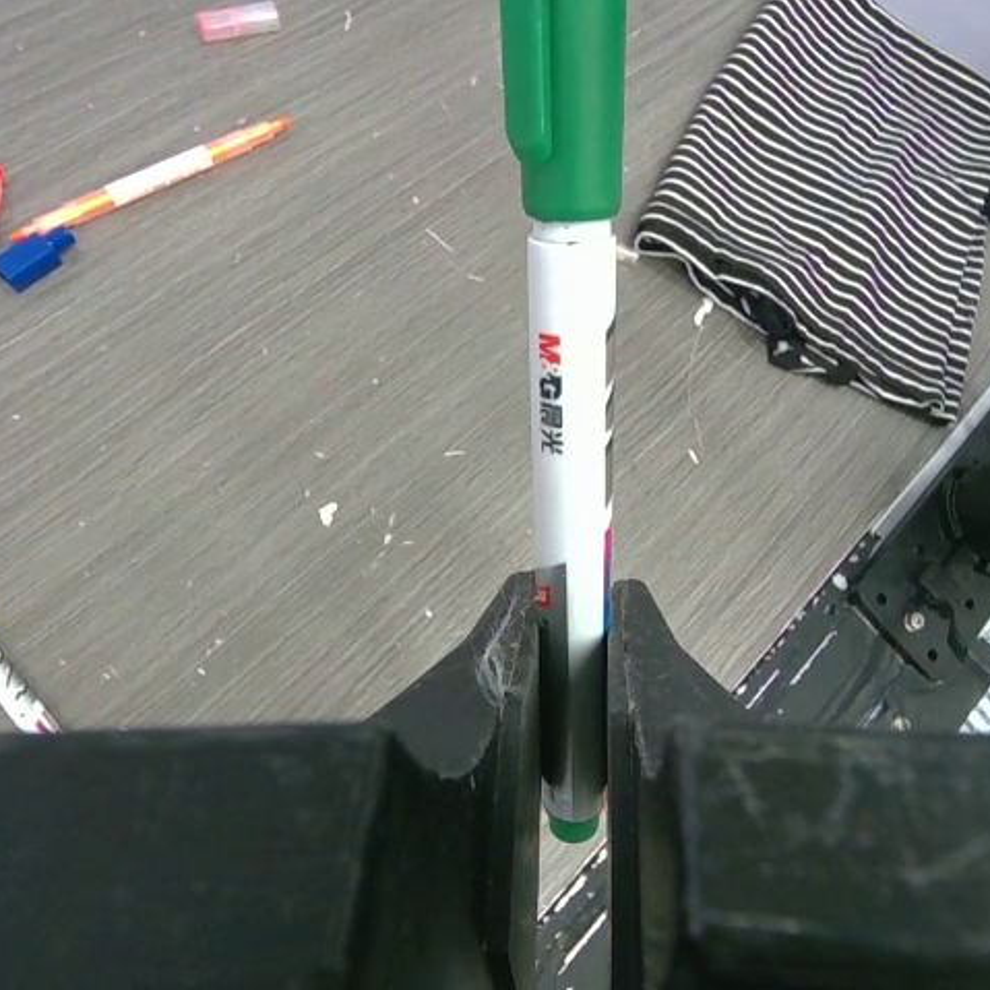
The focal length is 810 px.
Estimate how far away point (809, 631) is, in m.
0.42
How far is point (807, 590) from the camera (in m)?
0.42
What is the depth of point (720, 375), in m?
0.44
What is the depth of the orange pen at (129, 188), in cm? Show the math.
Actual span ≈ 13.6 cm
Endpoints: (11, 239), (287, 122)
Apparent span = √((287 - 11)² + (239 - 122)²) = 300 px
Depth = focal length · actual span / apparent span = 810 · 13.6 / 300 = 36.7 cm
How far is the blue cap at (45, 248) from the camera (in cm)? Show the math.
Actual span ≈ 3.4 cm
Endpoints: (2, 277), (71, 232)
Apparent span = √((71 - 2)² + (277 - 232)²) = 82 px
Depth = focal length · actual span / apparent span = 810 · 3.4 / 82 = 33.6 cm
